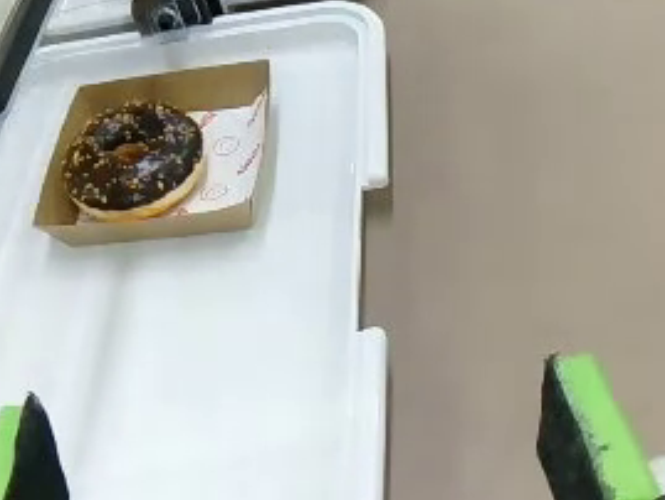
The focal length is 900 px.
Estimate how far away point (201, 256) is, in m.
0.52
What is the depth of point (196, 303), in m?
0.50
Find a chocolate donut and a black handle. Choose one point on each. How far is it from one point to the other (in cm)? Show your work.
Chocolate donut: pixel (137, 159), depth ≈ 56.1 cm
Black handle: pixel (23, 25), depth ≈ 39.3 cm
Difference in the image plane ≈ 7.4 cm
Depth difference = 56.1 - 39.3 = 16.8 cm
Total distance = √(difference in the image plane² + depth difference²) = √(7.4² + 16.8²) = 18.4 cm
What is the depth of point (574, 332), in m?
0.43
